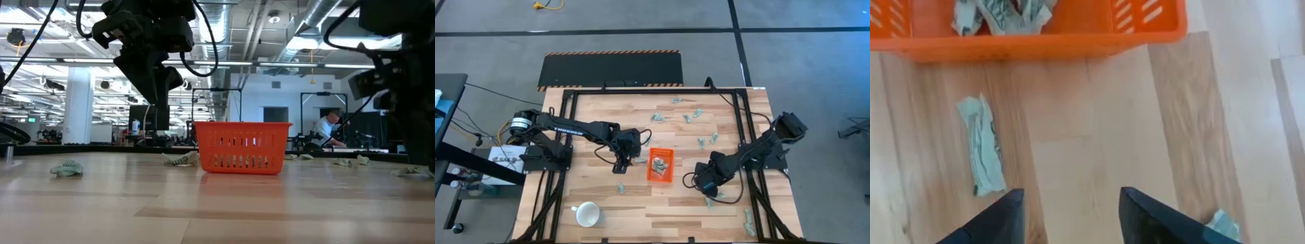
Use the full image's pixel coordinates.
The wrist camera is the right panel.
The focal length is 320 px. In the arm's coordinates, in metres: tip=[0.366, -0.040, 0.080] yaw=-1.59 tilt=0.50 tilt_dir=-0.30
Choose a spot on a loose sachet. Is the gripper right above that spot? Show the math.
Loose sachet: pixel (984, 148)
Spot straight below the gripper: (1043, 197)
Offset right in the picture ≈ -0.036 m
Offset up in the picture ≈ 0.027 m
Picture right, in the arm's axes = (cos(yaw), sin(yaw)) = (cos(-1.59), sin(-1.59)) = (-0.019, -1.000)
Picture up, in the arm's axes = (-sin(yaw), cos(yaw)) = (1.000, -0.019)
Move = offset right × picture right + offset up × picture up = -0.036 × (-0.019, -1.000) + 0.027 × (1.000, -0.019) = (0.028, 0.035) m
Target = tip + move = (0.366, -0.040) + (0.028, 0.035) = (0.394, -0.005) m
Distance to move = √(0.028² + 0.035²) = 0.045 m
Lined up (within 0.02 m)? 0.045 ≥ 0.02, so no
